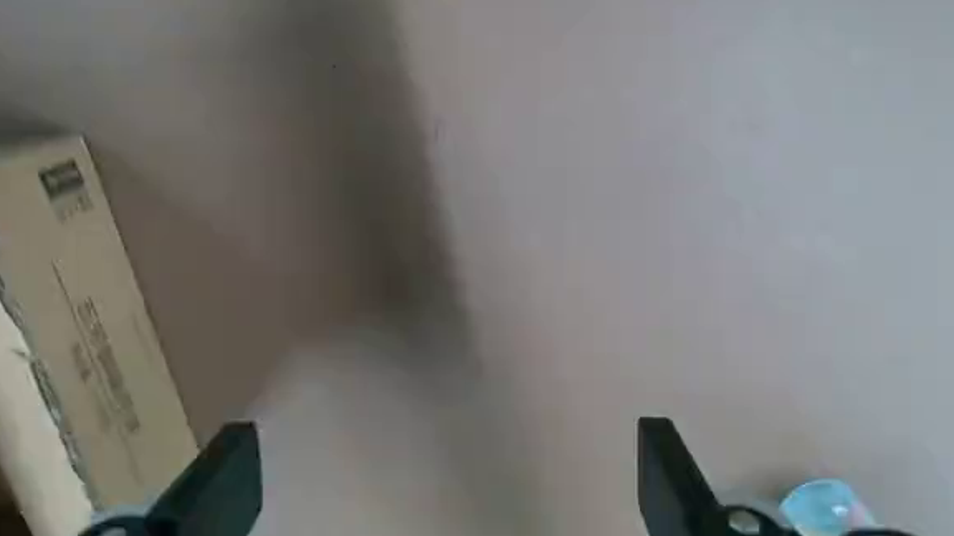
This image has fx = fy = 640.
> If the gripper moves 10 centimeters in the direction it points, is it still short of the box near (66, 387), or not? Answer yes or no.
yes
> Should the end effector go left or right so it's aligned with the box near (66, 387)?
Going by the photo, left.
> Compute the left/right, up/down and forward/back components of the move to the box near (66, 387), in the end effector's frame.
You'd move 29.1 centimeters left, 11.4 centimeters down and 28.1 centimeters forward.
